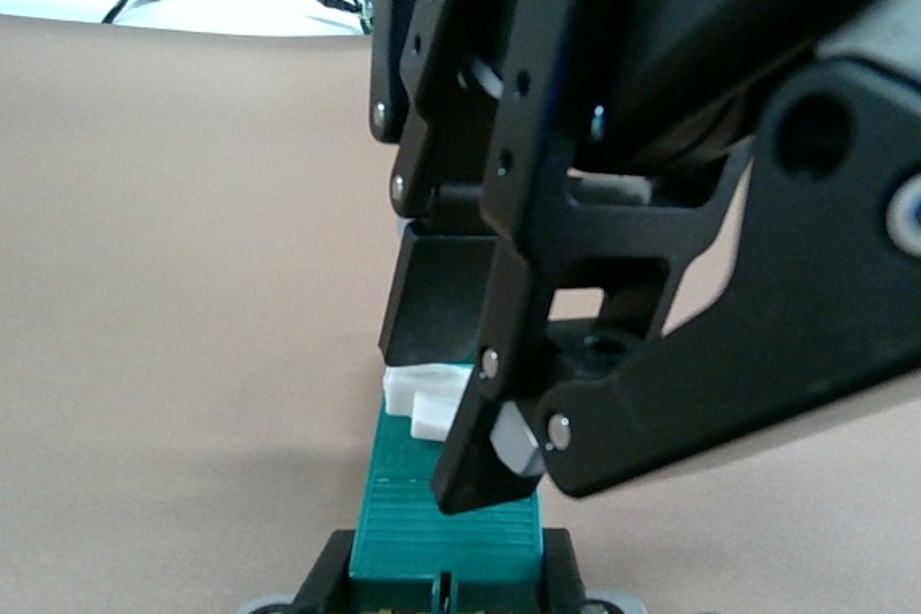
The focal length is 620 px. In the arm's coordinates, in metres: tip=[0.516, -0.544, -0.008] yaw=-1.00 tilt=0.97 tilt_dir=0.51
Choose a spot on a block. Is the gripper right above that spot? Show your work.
Block: pixel (441, 537)
Spot straight below the gripper: (451, 564)
Offset right in the image: about -0.003 m
Offset up in the image: about -0.010 m, ignoring height (the point only appears above the landing spot because of the viewpoint)
Image right, in the arm's axes = (cos(yaw), sin(yaw)) = (cos(-1.00), sin(-1.00)) = (0.540, -0.841)
Image up, in the arm's axes = (-sin(yaw), cos(yaw)) = (0.841, 0.540)
Move = offset right * image right + offset up * image up = -0.003 * (0.540, -0.841) + (-0.010) * (0.841, 0.540) = (-0.010, -0.003) m
New position = tip + move = (0.516, -0.544) + (-0.010, -0.003) = (0.506, -0.547) m
Length of the move = sqrt((-0.010)^2 + (-0.003)^2) = 0.010 m
Lined up (within 0.02 m)? 0.010 < 0.02, so yes
